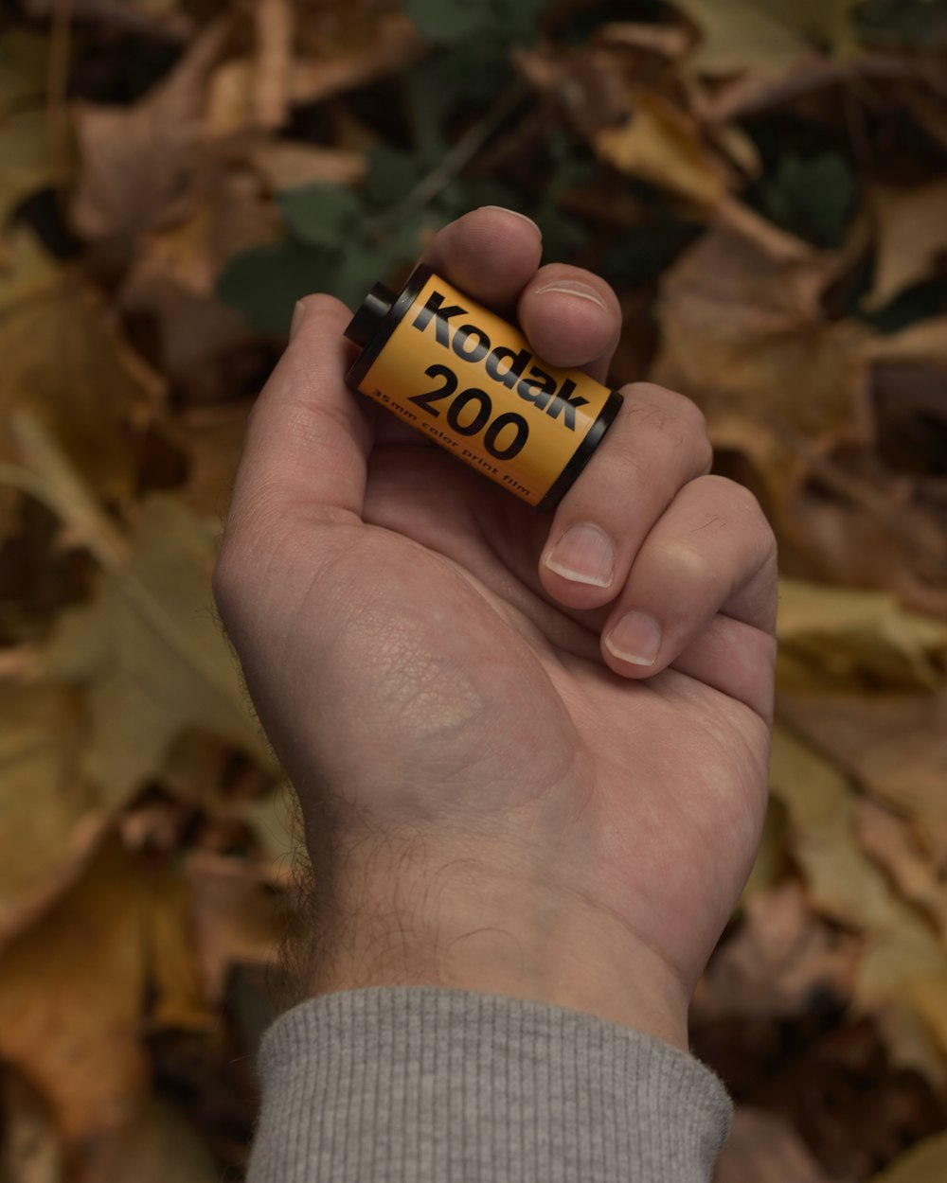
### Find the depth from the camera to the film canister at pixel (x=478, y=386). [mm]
approximately 279 millimeters

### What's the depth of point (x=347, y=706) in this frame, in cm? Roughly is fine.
approximately 28 centimeters

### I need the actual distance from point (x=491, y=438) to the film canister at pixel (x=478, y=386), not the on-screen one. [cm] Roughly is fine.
approximately 1 centimeter

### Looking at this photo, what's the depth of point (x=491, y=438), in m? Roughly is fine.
approximately 0.28 meters

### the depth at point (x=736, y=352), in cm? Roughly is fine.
approximately 37 centimeters

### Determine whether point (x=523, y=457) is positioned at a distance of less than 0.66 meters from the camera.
yes

